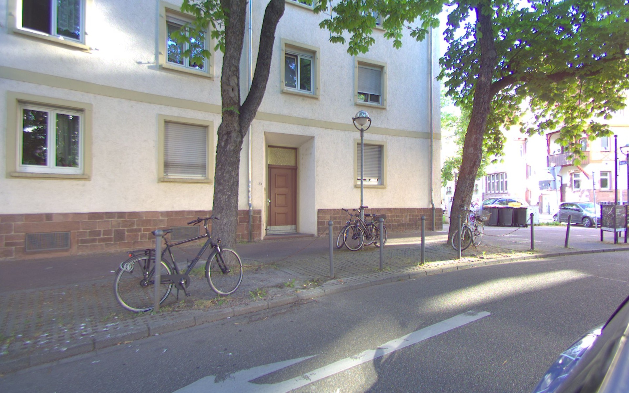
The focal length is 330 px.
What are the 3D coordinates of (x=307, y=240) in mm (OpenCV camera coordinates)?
(-88, 1447, 10305)

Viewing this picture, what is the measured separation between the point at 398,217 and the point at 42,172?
11.1 m

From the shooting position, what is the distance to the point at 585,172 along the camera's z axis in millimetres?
33825

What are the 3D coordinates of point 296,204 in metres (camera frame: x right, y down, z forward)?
(-0.50, 0.42, 11.87)

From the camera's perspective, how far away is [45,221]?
7299mm

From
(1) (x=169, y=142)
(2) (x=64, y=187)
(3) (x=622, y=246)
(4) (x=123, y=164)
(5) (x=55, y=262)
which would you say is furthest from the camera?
(3) (x=622, y=246)

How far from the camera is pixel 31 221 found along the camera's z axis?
714 centimetres

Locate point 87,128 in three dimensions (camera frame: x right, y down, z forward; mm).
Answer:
(-5376, -1490, 7837)

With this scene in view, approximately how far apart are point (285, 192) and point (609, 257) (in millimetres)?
9272

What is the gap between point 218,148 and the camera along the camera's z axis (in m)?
6.26

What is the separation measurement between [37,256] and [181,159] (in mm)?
3874

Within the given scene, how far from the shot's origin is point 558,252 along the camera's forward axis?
8729 millimetres

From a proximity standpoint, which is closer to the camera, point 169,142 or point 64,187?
point 64,187

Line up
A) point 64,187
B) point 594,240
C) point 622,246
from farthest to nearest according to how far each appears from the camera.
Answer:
point 594,240, point 622,246, point 64,187

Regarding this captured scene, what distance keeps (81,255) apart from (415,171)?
11376 mm

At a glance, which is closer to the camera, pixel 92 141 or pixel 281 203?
pixel 92 141

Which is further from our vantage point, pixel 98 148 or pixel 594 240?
pixel 594 240

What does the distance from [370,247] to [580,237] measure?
8.44 metres

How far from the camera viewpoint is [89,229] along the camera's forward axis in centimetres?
778

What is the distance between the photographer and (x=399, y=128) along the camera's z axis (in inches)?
513

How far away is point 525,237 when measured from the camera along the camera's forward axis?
11.3 meters

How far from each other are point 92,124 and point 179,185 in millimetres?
2453

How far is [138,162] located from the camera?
8534 millimetres
